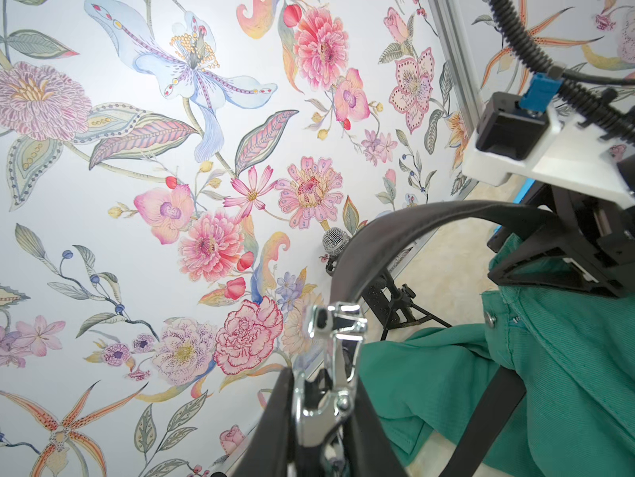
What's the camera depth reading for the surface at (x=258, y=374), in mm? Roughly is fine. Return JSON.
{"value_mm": 574}
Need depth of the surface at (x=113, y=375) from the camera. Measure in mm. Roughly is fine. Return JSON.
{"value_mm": 451}
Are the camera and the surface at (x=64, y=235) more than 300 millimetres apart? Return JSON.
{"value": true}
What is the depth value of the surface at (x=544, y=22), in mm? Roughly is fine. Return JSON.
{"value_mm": 501}
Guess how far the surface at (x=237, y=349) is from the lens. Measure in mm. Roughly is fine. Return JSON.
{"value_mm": 541}
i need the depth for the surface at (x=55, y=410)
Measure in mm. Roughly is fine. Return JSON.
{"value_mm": 425}
